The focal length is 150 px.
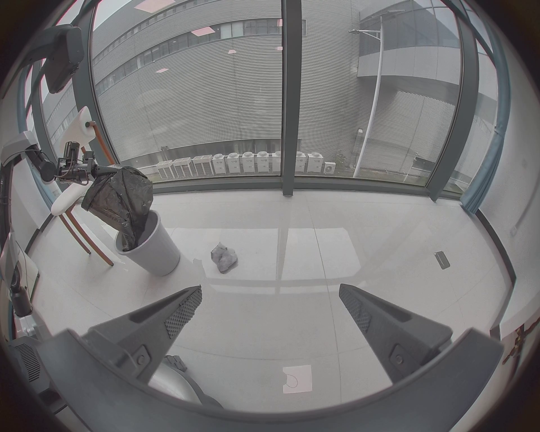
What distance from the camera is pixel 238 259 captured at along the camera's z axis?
0.615 meters

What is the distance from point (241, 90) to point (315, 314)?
110.8cm

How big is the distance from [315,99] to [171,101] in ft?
2.817

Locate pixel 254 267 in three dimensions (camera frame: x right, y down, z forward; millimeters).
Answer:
(-64, 213, 590)

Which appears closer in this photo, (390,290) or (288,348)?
(288,348)

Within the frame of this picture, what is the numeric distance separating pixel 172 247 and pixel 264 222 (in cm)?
45.8

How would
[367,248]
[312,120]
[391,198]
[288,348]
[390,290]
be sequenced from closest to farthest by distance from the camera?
[288,348]
[390,290]
[367,248]
[312,120]
[391,198]

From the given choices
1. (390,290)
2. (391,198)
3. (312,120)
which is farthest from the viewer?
(391,198)

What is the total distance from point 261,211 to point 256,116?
566mm

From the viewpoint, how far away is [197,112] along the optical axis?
0.715m

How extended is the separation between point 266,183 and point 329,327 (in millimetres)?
850

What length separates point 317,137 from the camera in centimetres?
81.9

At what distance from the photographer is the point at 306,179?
96.7 cm

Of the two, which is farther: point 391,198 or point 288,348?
point 391,198

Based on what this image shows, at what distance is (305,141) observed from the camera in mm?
840

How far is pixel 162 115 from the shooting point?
69.4 centimetres

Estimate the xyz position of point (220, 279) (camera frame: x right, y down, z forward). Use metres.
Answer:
(-0.197, 0.257, 0.548)

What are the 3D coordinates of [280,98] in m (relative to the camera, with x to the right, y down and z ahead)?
(0.061, -0.658, 0.681)

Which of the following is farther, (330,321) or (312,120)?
(312,120)

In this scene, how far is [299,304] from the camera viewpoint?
0.476 m

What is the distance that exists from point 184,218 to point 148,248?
0.424 metres

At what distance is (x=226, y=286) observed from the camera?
20.81 inches

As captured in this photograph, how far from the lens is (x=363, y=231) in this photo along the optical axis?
70.3 cm
